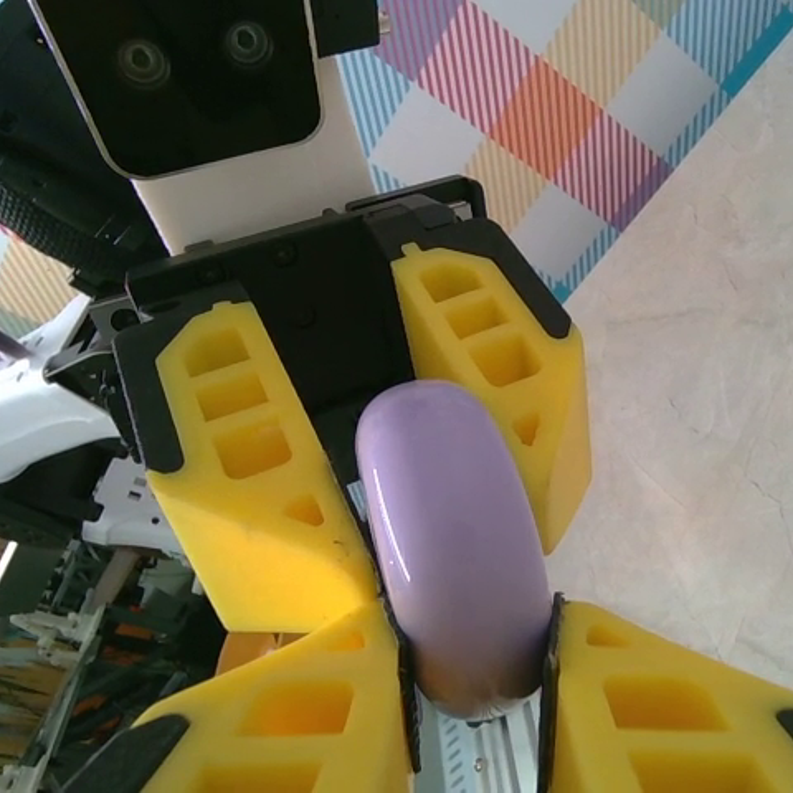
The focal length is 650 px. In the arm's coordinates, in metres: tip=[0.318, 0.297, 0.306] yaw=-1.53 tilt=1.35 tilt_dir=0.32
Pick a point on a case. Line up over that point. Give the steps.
Case: pixel (451, 521)
Going straight down, the gripper lands at: (478, 643)
Offset right in the image ≈ 0.017 m (measured in the arm's xy plane; from this camera angle, the point appears left of the landing spot)
Offset up in the image ≈ 0.004 m
Image right, in the arm's axes = (cos(yaw), sin(yaw)) = (cos(-1.53), sin(-1.53)) = (0.041, -0.999)
Image up, in the arm's axes = (-sin(yaw), cos(yaw)) = (0.999, 0.041)
Move = offset right × image right + offset up × image up = 0.017 × (0.041, -0.999) + 0.004 × (0.999, 0.041) = (0.005, -0.017) m
Target = tip + move = (0.318, 0.297) + (0.005, -0.017) = (0.323, 0.280) m
Length of the move = √(0.005² + (-0.017)²) = 0.018 m
Lined up before moving (within 0.02 m)? 0.018 < 0.02, so yes
